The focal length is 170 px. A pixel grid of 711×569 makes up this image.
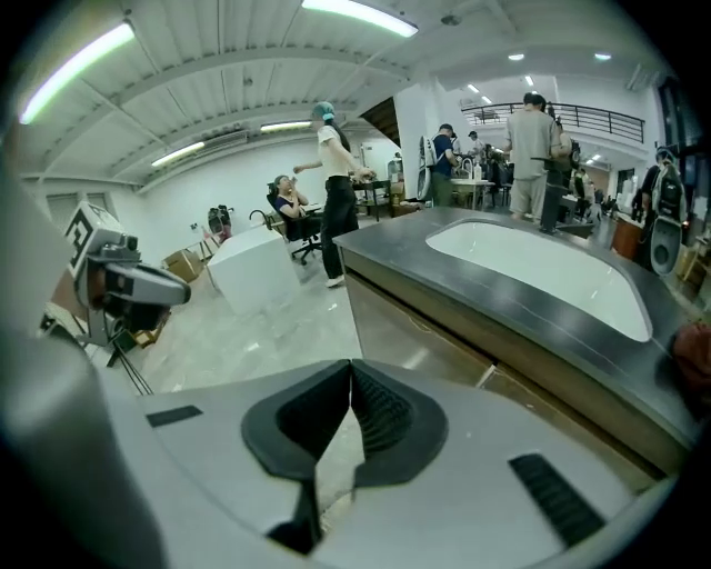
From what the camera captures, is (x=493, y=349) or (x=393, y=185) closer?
(x=493, y=349)

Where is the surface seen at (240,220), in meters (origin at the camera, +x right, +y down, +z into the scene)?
(-2.781, -1.428, 3.599)

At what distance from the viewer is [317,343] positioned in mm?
1098

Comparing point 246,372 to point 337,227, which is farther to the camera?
point 337,227

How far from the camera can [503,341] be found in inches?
5.68

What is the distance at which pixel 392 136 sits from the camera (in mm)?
3881

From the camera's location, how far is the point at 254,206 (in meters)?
3.65

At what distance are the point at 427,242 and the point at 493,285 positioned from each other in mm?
168

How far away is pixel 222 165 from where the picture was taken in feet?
9.71

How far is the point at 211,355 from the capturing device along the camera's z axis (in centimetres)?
107.0

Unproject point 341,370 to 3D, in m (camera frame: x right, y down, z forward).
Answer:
(-0.007, 0.056, 0.094)

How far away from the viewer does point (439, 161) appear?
1.87 meters

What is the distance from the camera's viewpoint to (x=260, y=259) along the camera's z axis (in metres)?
1.45

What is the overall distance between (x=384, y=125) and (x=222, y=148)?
13.558 ft

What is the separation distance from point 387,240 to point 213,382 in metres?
1.42

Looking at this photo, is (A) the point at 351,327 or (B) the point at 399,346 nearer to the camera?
(B) the point at 399,346

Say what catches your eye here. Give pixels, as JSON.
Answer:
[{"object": "basin", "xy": [544, 272]}]

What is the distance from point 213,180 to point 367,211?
3.96 m
